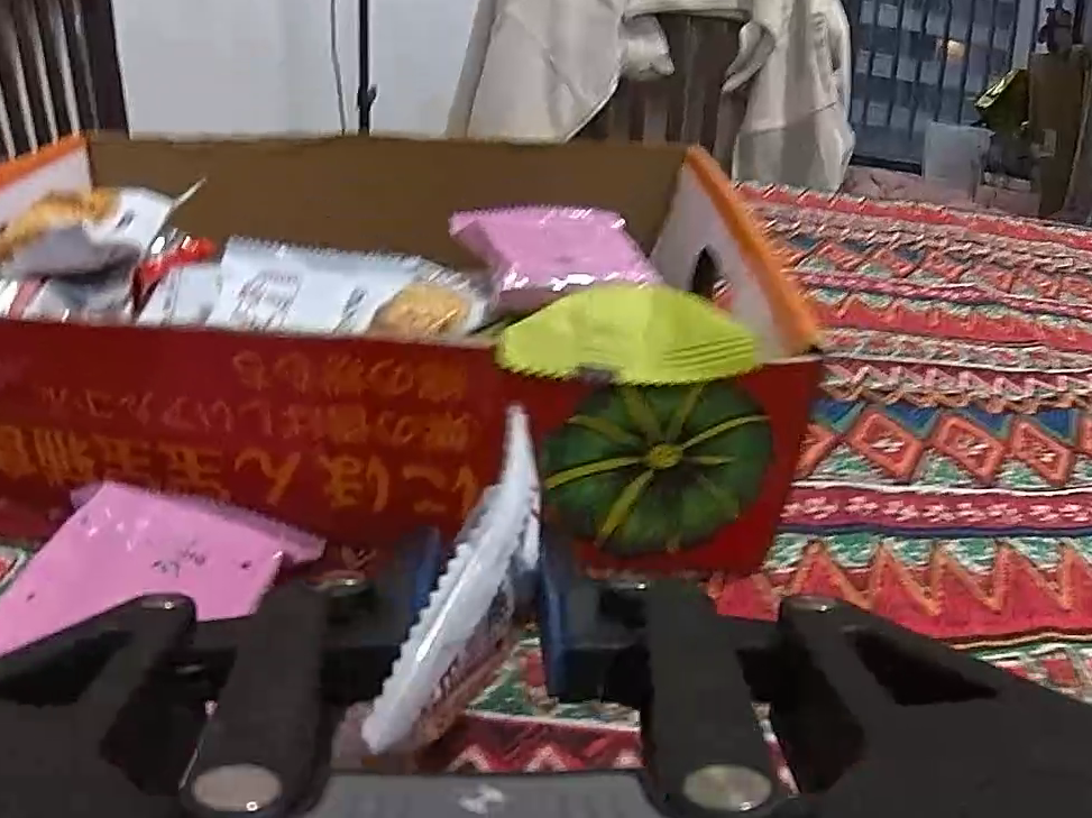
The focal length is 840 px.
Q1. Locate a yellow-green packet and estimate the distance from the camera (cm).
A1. [631, 334], 19.2 cm

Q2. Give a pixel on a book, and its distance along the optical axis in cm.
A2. Not in view

